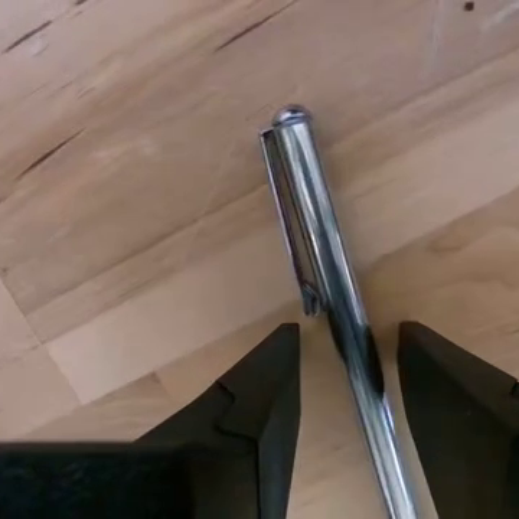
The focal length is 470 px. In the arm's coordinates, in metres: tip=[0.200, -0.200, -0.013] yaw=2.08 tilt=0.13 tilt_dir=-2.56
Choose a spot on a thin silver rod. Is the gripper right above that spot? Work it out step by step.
Thin silver rod: pixel (339, 296)
Spot straight below the gripper: (349, 345)
Offset right in the picture: about -0.003 m
Offset up in the picture: about 0.014 m
Picture right, in the arm's axes = (cos(yaw), sin(yaw)) = (cos(2.08), sin(2.08)) = (-0.487, 0.873)
Picture up, in the arm's axes = (-sin(yaw), cos(yaw)) = (-0.873, -0.487)
Move = offset right * picture right + offset up * picture up = -0.003 * (-0.487, 0.873) + 0.014 * (-0.873, -0.487) = (-0.011, -0.009) m
New position = tip + move = (0.200, -0.200) + (-0.011, -0.009) = (0.189, -0.209) m
Distance to move = sqrt((-0.011)^2 + (-0.009)^2) = 0.014 m
Lined up (within 0.02 m)? 0.014 < 0.02, so yes
